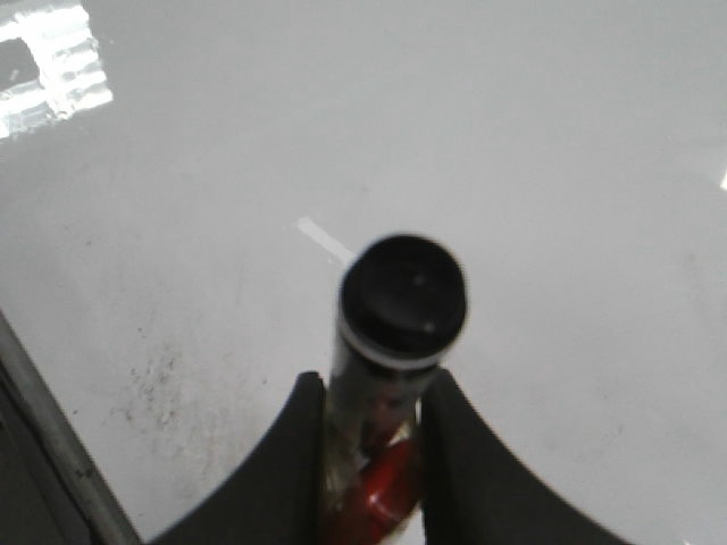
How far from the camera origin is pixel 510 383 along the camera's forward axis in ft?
0.859

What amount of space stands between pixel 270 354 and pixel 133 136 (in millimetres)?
210

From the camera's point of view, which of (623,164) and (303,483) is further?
(623,164)

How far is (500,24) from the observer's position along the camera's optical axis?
305 mm

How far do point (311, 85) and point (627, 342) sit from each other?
0.236 metres

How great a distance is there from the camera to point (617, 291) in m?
0.251

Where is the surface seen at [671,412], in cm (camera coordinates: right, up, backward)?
(12.6, -6.3, -23.2)

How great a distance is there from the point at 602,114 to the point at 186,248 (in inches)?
10.20

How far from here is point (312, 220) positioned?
330 millimetres

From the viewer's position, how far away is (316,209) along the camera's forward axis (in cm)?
33.1

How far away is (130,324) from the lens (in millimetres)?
371

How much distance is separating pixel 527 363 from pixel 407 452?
0.584 ft

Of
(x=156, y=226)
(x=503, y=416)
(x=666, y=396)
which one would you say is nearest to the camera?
(x=666, y=396)

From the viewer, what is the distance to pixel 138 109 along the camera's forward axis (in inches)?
16.53

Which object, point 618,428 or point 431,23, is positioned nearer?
point 618,428

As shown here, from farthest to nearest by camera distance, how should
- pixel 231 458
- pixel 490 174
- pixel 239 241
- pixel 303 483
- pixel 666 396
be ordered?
pixel 239 241 → pixel 231 458 → pixel 490 174 → pixel 666 396 → pixel 303 483

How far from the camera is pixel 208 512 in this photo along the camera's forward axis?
0.223ft

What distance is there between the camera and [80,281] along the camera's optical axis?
400mm

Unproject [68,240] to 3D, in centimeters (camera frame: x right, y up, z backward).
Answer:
(-22.2, 1.5, -41.6)

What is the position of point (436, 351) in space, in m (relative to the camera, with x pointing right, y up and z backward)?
(0.009, -0.012, -0.074)

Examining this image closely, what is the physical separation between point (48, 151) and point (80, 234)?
0.093 m

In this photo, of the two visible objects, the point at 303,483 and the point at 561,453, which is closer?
the point at 303,483

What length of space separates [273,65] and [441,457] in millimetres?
337
